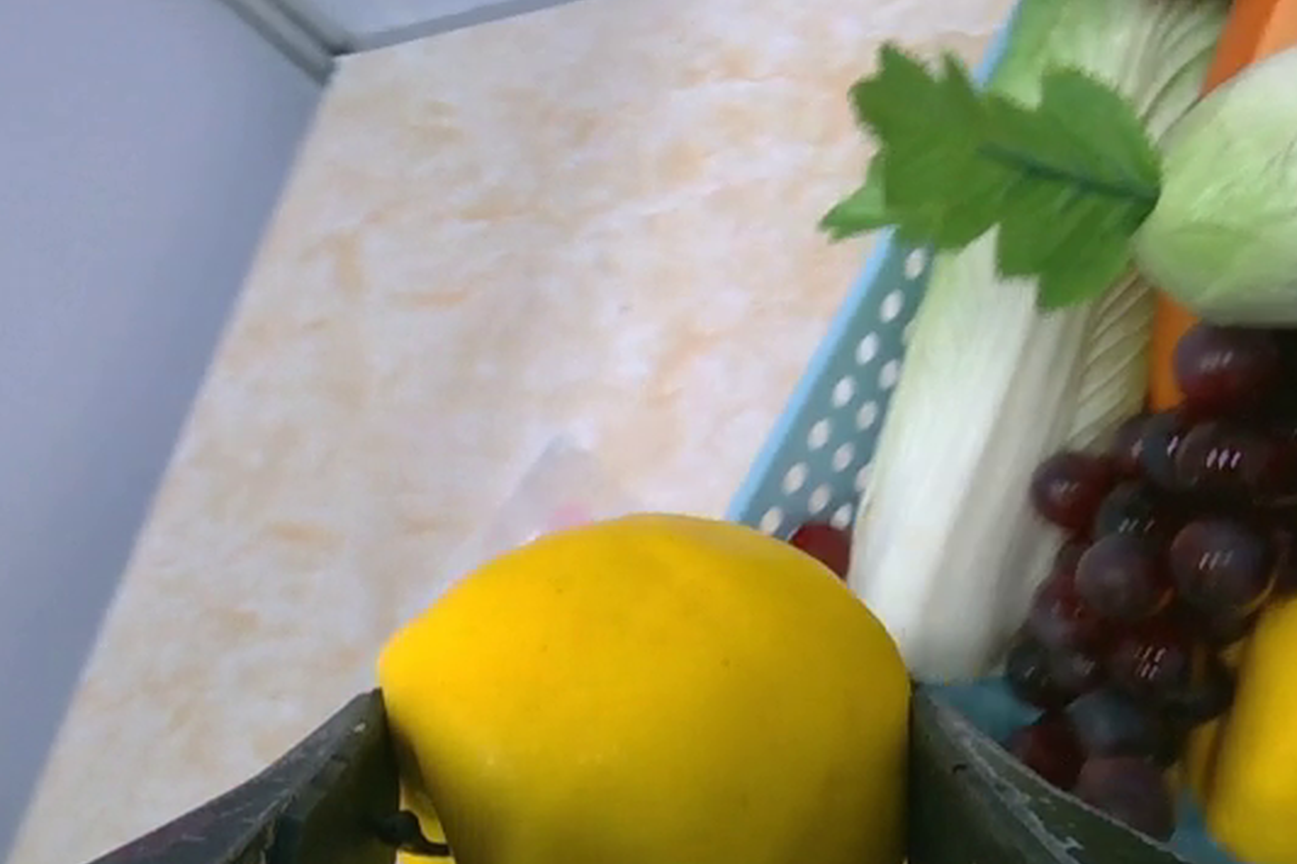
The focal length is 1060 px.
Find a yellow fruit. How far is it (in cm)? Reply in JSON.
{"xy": [643, 689], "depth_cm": 11.9}
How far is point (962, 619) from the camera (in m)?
0.280
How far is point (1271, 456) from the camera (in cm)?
20.8
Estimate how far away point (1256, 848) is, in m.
0.238
